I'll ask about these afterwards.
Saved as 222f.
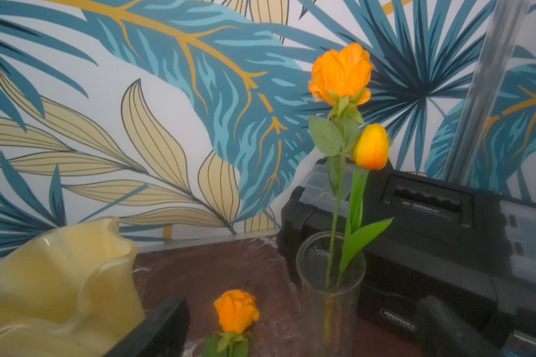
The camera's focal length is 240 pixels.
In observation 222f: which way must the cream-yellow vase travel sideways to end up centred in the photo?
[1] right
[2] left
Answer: 1
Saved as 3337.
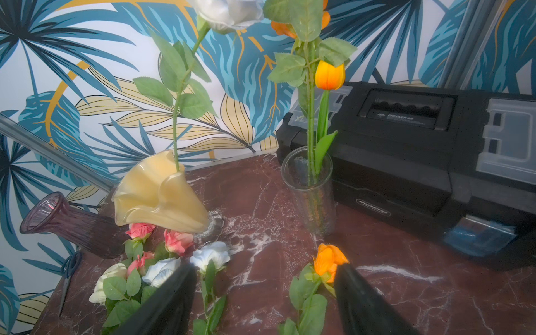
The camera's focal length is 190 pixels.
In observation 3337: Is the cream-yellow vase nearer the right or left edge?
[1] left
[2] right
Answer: 1
